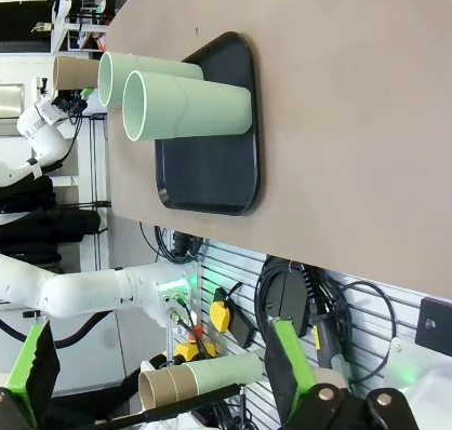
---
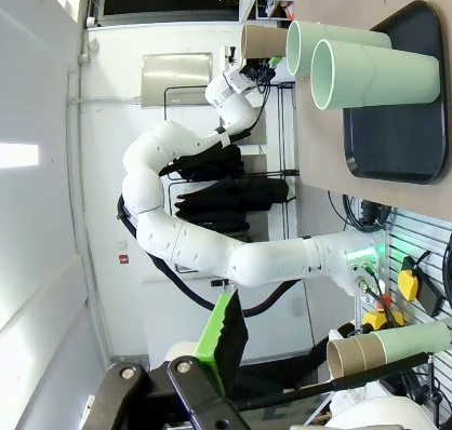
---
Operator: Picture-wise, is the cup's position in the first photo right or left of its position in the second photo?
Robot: Left
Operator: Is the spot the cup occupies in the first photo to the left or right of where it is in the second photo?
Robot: Left
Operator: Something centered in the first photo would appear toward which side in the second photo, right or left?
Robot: Right
